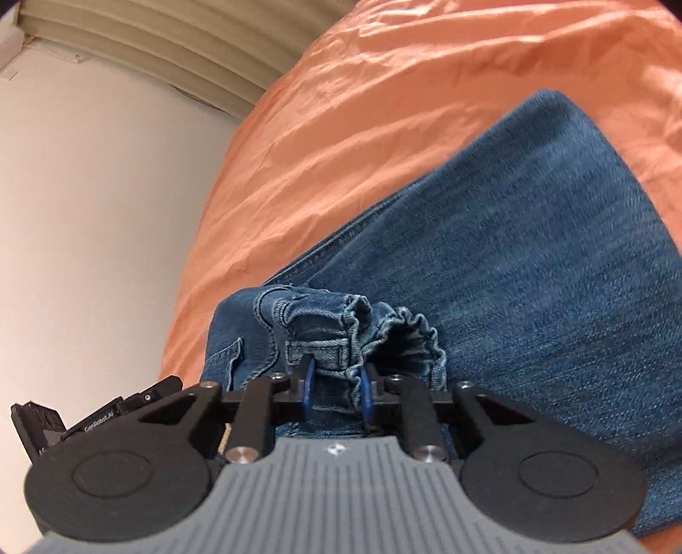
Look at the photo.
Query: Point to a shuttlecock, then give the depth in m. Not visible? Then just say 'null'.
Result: null
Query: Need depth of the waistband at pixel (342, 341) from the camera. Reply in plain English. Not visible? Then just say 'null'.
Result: I'd say 0.130 metres.
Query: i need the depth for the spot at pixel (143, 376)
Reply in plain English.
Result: 1.056 metres from the camera.
